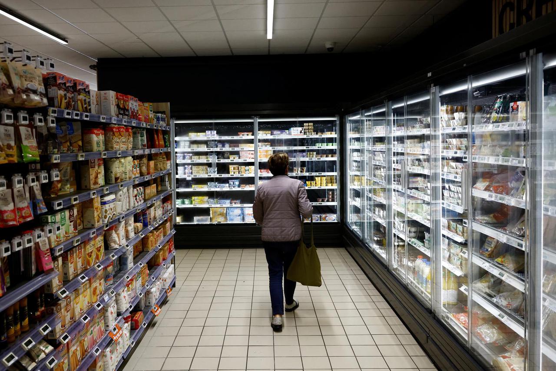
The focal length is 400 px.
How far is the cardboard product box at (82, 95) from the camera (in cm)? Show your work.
Endpoints: (81, 80), (82, 111)
Actual span ≈ 21.9 cm
Span in the image = √((82 - 81)² + (111 - 80)²) = 31 px
Distance from the camera = focal length · actual span / span in the image = 400 · 21.9 / 31 = 282.6 cm
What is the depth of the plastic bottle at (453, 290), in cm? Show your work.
Endpoints: (453, 274), (452, 304)
Actual span ≈ 24.5 cm
Span in the image = √((453 - 452)² + (304 - 274)²) = 30 px
Distance from the camera = focal length · actual span / span in the image = 400 · 24.5 / 30 = 326.7 cm
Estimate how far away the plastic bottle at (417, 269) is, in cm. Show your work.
Endpoints: (419, 255), (414, 280)
Actual span ≈ 25.9 cm
Span in the image = √((419 - 414)² + (280 - 255)²) = 25 px
Distance from the camera = focal length · actual span / span in the image = 400 · 25.9 / 25 = 414.4 cm
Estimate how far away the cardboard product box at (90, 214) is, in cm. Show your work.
Endpoints: (91, 198), (93, 227)
Actual span ≈ 20.8 cm
Span in the image = √((93 - 91)² + (227 - 198)²) = 29 px
Distance from the camera = focal length · actual span / span in the image = 400 · 20.8 / 29 = 286.9 cm
